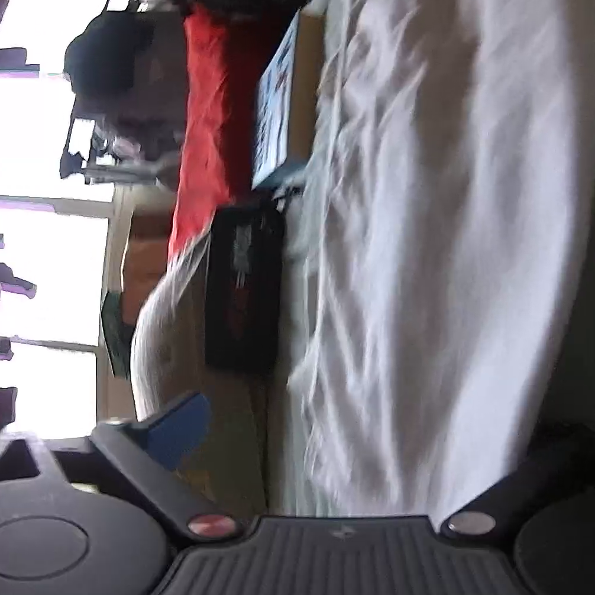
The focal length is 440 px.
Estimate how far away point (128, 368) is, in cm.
182.1
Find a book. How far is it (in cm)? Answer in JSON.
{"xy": [286, 102], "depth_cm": 43.8}
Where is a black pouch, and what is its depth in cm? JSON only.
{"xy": [246, 236], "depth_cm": 50.7}
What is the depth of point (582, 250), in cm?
9.4
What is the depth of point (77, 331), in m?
2.16
